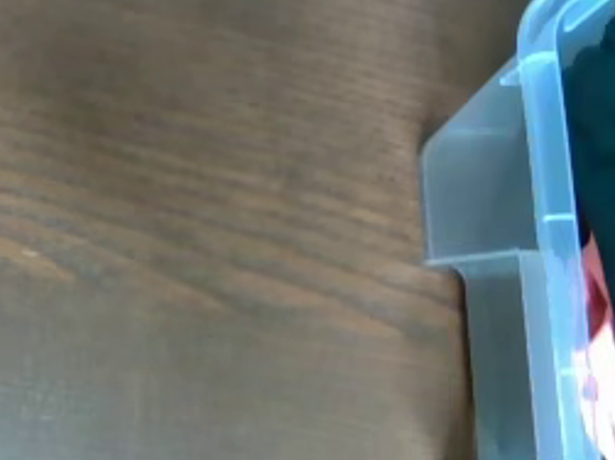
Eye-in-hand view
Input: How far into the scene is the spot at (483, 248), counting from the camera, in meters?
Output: It's roughly 0.353 meters from the lens.
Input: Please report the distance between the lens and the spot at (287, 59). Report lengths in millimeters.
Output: It's roughly 412 millimeters from the lens.
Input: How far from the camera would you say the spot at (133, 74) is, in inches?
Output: About 15.2 inches from the camera.
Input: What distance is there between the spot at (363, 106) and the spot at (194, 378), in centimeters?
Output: They're about 16.2 centimeters apart.
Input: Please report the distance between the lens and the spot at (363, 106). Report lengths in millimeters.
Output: Roughly 419 millimeters from the viewpoint.
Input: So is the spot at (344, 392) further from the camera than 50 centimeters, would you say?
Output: no
